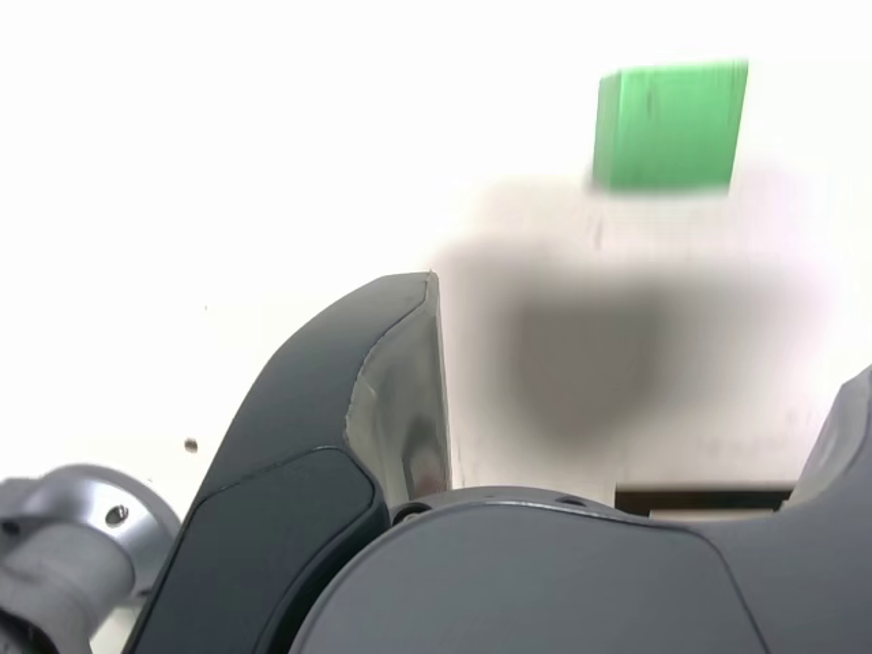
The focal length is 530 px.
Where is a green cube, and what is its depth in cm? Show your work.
Position in the image: (668, 121)
Endpoints: (670, 67), (670, 190)
Apparent size = 190 - 67 = 123 px
Physical size ≈ 3.9 cm
Distance = focal length × physical size / apparent size = 530 × 3.9 / 123 = 16.8 cm
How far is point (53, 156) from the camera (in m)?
0.246
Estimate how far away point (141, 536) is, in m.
0.311
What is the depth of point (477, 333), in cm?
25.3
